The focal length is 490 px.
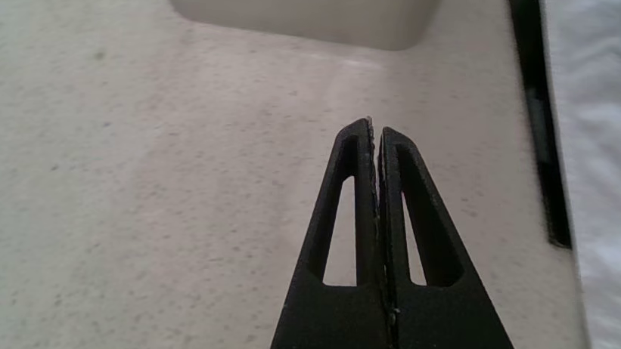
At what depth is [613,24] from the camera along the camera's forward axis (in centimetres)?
35.5

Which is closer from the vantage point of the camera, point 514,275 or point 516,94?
point 514,275

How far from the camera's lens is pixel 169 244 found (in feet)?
0.931

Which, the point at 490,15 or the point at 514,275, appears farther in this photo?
the point at 490,15

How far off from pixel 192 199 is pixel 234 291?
0.064 metres

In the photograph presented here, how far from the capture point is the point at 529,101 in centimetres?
33.0

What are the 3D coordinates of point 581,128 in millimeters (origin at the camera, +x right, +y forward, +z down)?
(177, 314, -30)

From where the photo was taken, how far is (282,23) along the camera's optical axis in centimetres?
35.6

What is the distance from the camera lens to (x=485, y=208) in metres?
0.290

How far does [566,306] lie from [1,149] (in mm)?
354

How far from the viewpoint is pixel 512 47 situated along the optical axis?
35.8 centimetres

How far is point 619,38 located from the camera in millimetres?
348

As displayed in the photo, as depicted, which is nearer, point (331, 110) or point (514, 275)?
point (514, 275)

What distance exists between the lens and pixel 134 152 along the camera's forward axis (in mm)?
316

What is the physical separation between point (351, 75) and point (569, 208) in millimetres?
166

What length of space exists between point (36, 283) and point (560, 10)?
1.317 feet

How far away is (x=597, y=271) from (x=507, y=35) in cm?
18.8

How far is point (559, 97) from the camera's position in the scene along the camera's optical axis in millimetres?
326

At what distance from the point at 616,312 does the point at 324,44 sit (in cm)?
25.3

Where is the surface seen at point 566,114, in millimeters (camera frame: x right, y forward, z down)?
(170, 318, -40)

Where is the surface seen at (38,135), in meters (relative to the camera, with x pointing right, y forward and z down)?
(-0.179, 0.324, -0.026)
